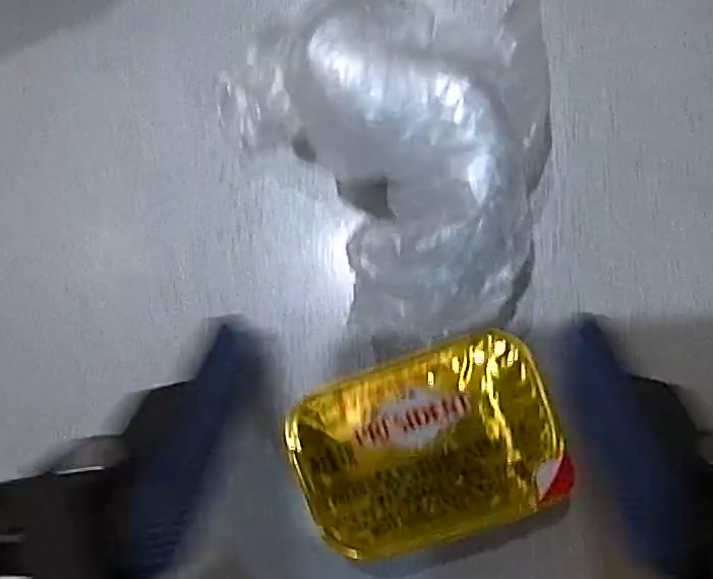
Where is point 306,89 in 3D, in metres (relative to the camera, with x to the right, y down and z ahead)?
(-0.010, -0.038, 0.114)

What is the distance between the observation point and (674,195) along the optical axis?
0.354 feet

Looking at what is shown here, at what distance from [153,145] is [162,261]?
25 millimetres

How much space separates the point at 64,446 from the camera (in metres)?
0.122

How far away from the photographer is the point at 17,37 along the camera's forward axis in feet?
0.435

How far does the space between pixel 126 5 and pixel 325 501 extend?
11.4 cm

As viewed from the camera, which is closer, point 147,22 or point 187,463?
point 187,463

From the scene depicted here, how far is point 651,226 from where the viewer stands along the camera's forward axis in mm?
108

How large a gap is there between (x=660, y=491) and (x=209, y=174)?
98 mm

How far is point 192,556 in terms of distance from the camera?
0.381 feet

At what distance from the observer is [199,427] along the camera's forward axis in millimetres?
92

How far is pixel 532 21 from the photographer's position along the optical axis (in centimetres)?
11.5

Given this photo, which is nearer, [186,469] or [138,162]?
[186,469]

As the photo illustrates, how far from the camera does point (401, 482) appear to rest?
99 millimetres

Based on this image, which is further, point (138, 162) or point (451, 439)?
point (138, 162)

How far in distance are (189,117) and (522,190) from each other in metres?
0.069

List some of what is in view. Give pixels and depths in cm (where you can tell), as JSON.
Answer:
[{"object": "flat gold foil butter packet", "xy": [429, 441], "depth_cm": 9.9}, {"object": "crumpled clear plastic wrapper", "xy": [410, 157]}]

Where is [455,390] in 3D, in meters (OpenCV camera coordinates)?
(0.015, 0.016, 0.099)
